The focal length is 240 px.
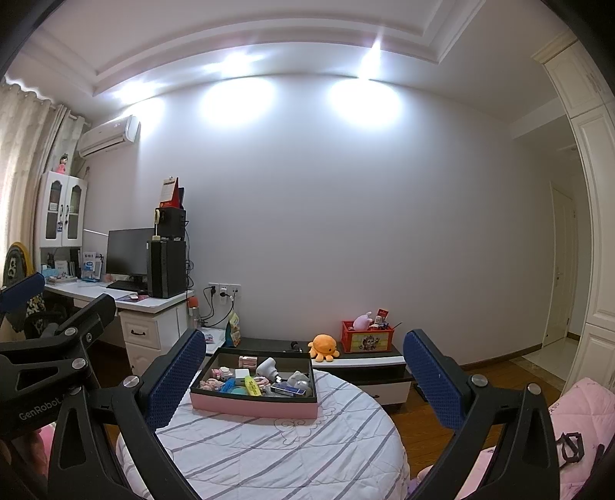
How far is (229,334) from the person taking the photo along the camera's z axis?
145.4 centimetres

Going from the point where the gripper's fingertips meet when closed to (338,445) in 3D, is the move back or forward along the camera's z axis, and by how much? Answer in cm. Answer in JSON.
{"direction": "forward", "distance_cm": 21.2}

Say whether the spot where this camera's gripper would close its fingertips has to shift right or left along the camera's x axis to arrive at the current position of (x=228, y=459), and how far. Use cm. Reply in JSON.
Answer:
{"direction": "left", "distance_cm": 12.8}

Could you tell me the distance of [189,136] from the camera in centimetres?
157.9

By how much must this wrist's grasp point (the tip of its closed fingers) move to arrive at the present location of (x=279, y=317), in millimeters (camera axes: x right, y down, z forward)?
(-165, 340, 1514)

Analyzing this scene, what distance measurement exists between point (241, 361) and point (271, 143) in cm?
151.6

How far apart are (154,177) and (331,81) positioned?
168.4cm

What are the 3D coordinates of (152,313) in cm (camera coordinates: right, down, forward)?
(-83.5, 27.4, 111.2)

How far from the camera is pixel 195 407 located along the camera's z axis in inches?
16.54

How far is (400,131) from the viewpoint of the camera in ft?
5.189

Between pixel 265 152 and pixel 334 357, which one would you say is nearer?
pixel 334 357

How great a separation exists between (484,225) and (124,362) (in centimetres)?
345.5

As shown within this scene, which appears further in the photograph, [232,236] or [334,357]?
[232,236]

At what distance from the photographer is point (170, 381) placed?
0.077 m

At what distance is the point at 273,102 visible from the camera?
5.144 ft

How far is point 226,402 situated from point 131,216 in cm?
189.3

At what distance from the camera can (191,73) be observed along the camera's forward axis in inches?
54.32

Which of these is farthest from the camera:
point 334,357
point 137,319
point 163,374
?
point 334,357

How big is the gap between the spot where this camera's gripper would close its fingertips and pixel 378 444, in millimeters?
388

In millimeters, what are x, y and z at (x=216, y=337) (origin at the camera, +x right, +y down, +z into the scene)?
(-582, 492, 1477)

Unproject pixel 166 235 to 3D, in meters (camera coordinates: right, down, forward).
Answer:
(-0.871, -0.180, 1.339)

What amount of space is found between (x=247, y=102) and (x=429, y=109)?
62.35 inches

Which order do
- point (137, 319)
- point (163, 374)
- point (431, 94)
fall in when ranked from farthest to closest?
point (431, 94) → point (137, 319) → point (163, 374)

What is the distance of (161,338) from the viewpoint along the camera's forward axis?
114.7 centimetres

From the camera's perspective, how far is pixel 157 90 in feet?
4.873

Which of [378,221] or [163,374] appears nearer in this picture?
[163,374]

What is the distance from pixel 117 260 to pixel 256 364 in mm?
1604
